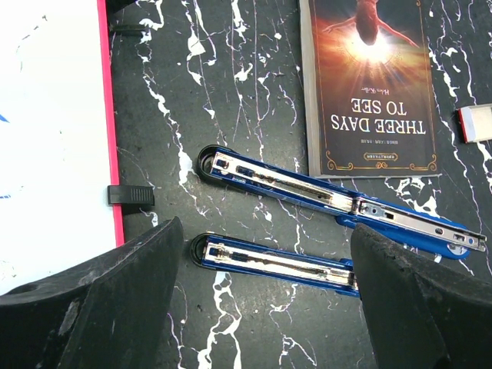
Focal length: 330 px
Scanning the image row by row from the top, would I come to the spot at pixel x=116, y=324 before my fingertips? No.
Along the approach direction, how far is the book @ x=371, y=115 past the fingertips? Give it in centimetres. Roughly 17.9 cm.
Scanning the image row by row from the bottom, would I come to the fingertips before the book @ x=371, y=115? Yes.
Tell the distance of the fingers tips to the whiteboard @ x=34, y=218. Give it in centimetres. Distance is 13.8 cm.
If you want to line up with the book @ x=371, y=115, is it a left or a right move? That's right.
